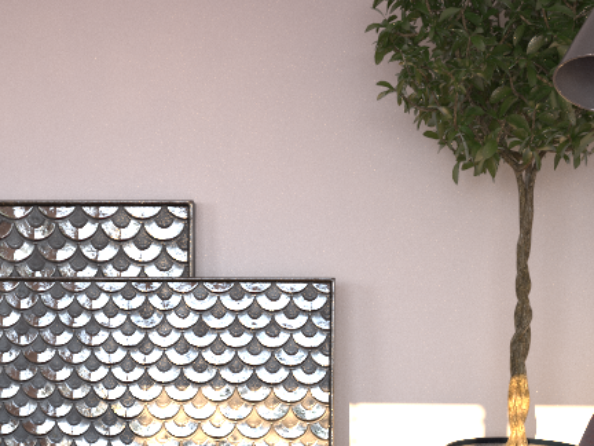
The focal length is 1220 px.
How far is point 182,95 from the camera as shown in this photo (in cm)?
378

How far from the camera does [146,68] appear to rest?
12.4 ft

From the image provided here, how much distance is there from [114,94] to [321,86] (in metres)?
0.63

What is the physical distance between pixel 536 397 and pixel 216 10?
60.4 inches

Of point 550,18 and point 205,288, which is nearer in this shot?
point 550,18

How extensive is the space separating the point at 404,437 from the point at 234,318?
673mm

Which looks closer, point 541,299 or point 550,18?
point 550,18

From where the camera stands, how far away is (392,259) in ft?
12.4

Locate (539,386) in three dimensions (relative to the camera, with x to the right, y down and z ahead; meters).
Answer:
(0.75, 0.50, 3.79)

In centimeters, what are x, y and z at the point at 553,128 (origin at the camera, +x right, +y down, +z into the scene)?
(63, -23, 314)

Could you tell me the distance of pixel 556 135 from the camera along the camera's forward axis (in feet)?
10.4

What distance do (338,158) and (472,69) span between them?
741 mm

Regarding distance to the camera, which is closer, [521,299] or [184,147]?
[521,299]

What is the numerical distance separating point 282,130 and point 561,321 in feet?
3.39

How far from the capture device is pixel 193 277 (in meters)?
3.61

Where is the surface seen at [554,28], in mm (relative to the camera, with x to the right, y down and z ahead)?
(630, -472, 3141)

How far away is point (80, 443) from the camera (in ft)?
11.7

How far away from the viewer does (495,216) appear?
3783mm

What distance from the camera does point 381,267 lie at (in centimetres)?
378

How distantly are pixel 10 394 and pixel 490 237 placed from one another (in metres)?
1.53

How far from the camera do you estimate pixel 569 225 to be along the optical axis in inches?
149
